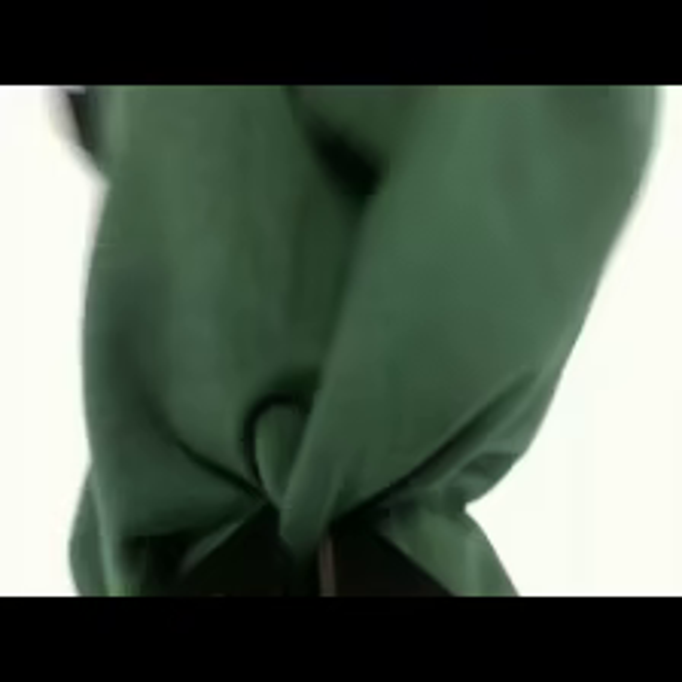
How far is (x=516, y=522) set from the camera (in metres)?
0.281

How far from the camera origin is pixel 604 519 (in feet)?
0.895

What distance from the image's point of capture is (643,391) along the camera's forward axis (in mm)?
267

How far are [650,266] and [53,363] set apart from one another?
24.9cm

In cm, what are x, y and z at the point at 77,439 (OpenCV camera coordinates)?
(-9.8, 2.7, 31.2)

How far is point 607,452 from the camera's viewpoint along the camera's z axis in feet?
0.888

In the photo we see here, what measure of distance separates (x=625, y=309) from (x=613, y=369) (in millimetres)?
24

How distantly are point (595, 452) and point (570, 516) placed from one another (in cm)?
2.7

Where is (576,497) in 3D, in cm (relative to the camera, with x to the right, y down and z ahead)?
(11.0, 4.7, 27.4)

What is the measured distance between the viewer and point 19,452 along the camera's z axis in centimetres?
32.0

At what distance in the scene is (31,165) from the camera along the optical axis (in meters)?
0.296

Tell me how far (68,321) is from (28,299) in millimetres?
21

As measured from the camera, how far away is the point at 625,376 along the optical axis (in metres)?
0.268

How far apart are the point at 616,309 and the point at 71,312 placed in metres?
0.224

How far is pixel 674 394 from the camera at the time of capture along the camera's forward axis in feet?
0.868

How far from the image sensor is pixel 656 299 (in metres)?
0.264

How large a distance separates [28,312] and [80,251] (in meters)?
0.037

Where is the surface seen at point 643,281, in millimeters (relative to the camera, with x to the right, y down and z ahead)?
(131, -37, 264)
